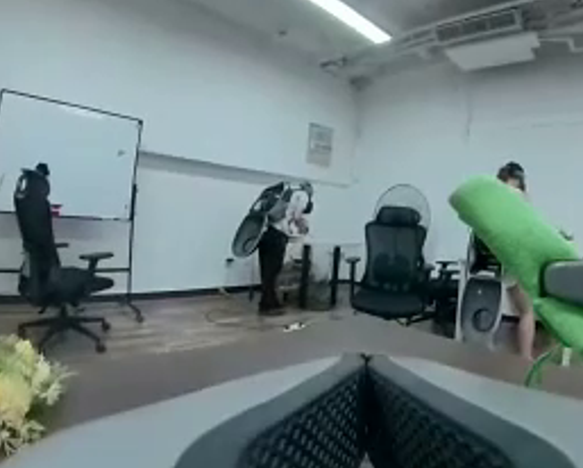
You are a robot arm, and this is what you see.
Say whether the spot at pixel 112,189 sits closer to the lens than the cloth located at 529,260 does. Return a boolean.
false

The spot at pixel 116,1 is how far from the camera?
The depth is 272 cm.

Which is the far one, the spot at pixel 64,57 or the spot at pixel 382,132?
Probably the spot at pixel 382,132.

